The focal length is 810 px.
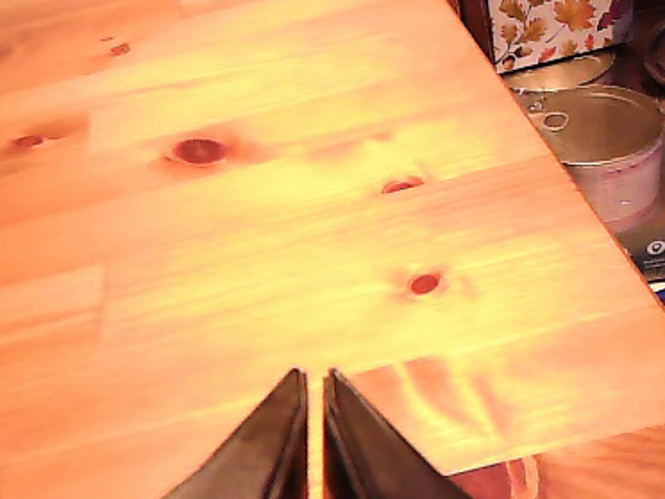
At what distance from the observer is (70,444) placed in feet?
0.960

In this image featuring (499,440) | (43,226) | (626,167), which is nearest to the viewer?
(499,440)

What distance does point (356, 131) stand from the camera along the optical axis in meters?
0.411

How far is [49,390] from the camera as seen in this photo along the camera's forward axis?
0.313 meters

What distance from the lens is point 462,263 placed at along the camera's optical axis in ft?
1.076

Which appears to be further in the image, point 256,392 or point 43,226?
point 43,226

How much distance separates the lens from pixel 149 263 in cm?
36.0

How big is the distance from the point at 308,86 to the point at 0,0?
12.90 inches

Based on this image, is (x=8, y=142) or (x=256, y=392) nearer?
(x=256, y=392)

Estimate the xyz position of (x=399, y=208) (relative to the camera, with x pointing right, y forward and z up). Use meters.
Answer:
(0.030, 0.360, 0.018)

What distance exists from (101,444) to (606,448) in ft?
0.558

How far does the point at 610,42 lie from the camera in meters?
0.699

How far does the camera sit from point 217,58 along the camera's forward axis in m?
0.500

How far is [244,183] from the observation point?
0.395 m

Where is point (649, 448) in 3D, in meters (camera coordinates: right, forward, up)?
(0.097, 0.256, -0.060)

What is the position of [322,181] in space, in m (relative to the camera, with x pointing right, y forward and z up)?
(-0.005, 0.385, 0.032)

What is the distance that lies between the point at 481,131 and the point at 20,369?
0.234m

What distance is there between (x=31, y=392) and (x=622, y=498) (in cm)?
21.3

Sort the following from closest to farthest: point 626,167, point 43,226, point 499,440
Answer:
point 499,440, point 43,226, point 626,167

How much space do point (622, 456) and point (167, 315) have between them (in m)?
0.179

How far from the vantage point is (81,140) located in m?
0.452

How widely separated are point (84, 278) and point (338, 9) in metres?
0.259

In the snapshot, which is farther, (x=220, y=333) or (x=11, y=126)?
(x=11, y=126)
